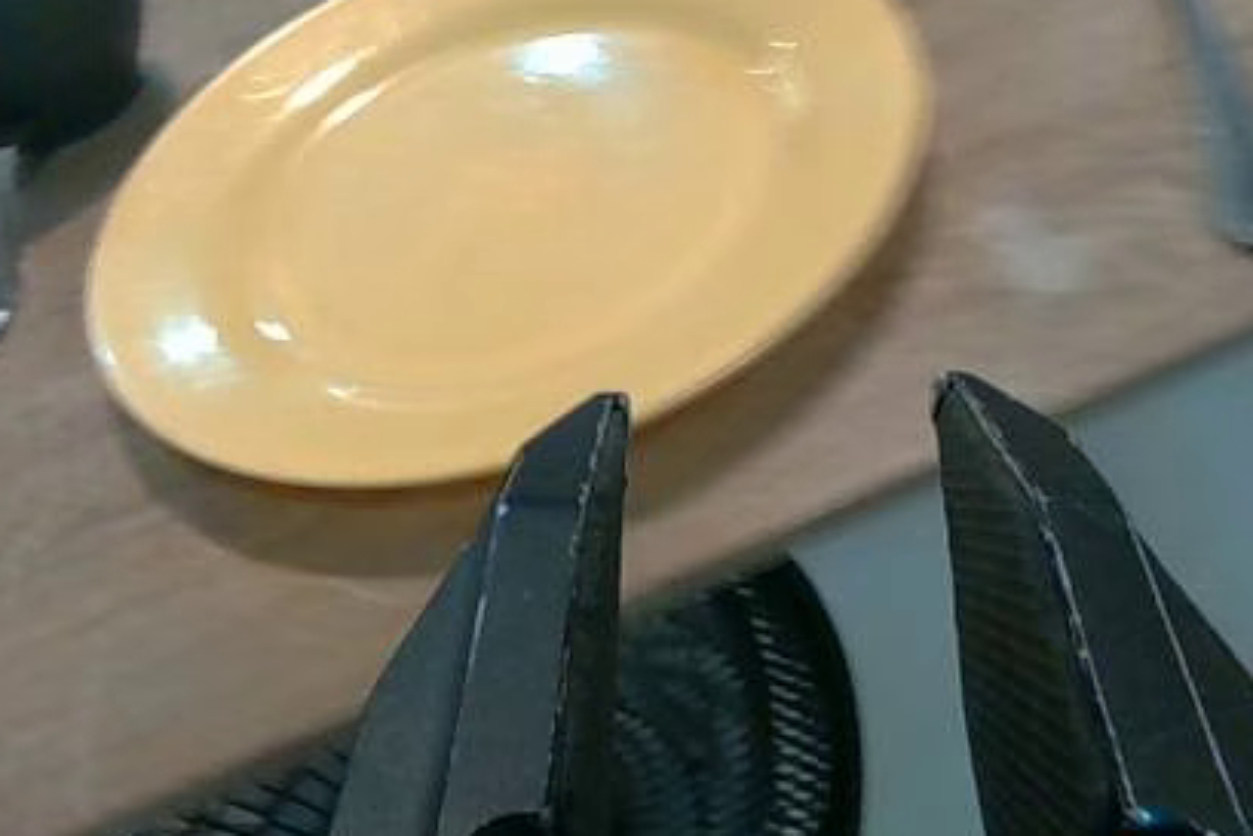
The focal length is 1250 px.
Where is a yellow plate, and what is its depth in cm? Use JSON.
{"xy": [507, 191], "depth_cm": 31.2}
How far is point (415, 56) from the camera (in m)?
0.36
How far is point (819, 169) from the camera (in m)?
0.28
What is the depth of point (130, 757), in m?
0.22
